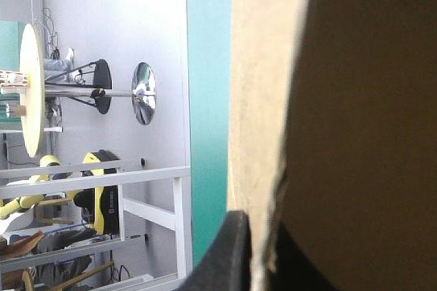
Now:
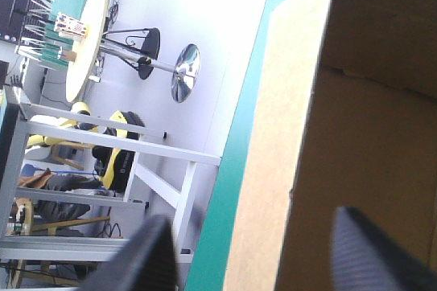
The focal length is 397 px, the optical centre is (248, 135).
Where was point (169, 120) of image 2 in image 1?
[142, 145]
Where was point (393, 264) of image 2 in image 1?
on the gripper
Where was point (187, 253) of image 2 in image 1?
hidden
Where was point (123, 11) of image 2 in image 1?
[64, 53]
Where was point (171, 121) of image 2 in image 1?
[144, 146]
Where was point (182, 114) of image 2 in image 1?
[153, 135]
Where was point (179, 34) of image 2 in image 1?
[126, 57]
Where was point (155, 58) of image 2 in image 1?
[109, 88]
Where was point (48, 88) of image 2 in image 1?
[13, 152]
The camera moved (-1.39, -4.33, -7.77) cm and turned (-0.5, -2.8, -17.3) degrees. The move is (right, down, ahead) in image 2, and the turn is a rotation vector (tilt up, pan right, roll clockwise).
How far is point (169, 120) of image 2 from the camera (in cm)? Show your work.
In image 1: (142, 145)
Lens distortion: small
With the camera's turn undone = (142, 145) rotated by (0.5, 2.8, 17.3) degrees = (165, 113)
Parallax in y = 113 - 120 = -7 px, too small to triangulate
Depth by eye ≈ 267.7 cm
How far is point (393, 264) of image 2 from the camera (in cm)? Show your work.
In image 1: it moves with the camera, so can't triangulate
Depth by eye ≈ 8.4 cm
